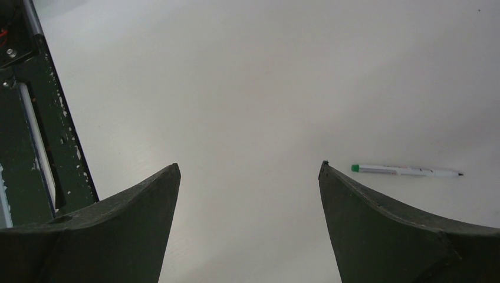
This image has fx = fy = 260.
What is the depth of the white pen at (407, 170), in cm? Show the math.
True size ~ 13.8 cm
Endpoints: (351, 167), (462, 174)
Size in the image = sqrt((462 - 351)**2 + (174 - 167)**2) = 111 px
Distance = focal length * true size / size in the image = 260 * 13.8 / 111 = 32.3 cm
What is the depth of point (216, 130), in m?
0.37
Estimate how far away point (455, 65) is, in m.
0.36
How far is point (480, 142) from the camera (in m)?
0.33
